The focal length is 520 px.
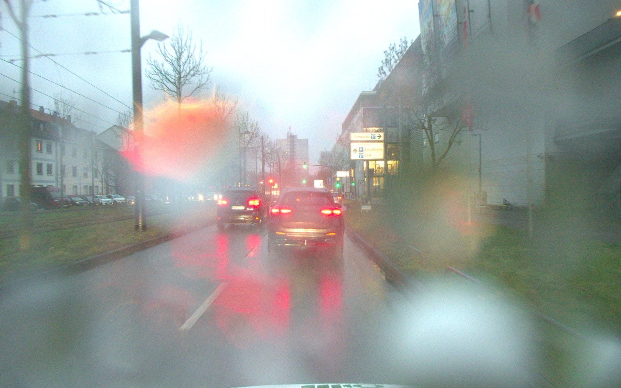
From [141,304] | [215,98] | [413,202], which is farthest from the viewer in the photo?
[215,98]

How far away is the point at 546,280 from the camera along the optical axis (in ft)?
26.6

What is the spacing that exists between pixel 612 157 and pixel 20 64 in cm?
3229

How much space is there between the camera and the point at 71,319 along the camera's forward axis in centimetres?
636

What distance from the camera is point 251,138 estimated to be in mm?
48463

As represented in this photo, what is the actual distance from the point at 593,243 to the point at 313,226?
6911 mm

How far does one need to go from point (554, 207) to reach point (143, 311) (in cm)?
3041

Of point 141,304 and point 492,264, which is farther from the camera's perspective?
point 492,264

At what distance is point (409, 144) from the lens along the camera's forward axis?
31.0 meters

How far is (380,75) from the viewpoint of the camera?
73.8ft

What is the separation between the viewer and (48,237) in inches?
594

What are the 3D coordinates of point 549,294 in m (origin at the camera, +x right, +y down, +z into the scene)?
(3.10, 1.31, 6.91)

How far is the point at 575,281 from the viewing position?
7668mm

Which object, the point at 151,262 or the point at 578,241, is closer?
the point at 151,262

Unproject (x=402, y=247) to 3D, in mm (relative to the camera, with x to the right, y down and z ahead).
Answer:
(2050, 1279, 12285)

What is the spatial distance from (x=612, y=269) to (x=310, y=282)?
590 centimetres

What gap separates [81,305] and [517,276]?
6418 millimetres

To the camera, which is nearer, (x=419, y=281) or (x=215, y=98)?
(x=419, y=281)

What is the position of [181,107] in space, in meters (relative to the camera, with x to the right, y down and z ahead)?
(-6.14, -3.65, 23.91)

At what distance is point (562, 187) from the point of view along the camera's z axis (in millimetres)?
31950

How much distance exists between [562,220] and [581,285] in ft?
54.7

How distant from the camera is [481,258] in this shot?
1022cm

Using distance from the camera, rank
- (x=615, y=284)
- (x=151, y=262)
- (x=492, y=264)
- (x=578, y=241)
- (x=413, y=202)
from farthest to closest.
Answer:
(x=413, y=202) > (x=578, y=241) > (x=151, y=262) > (x=492, y=264) > (x=615, y=284)
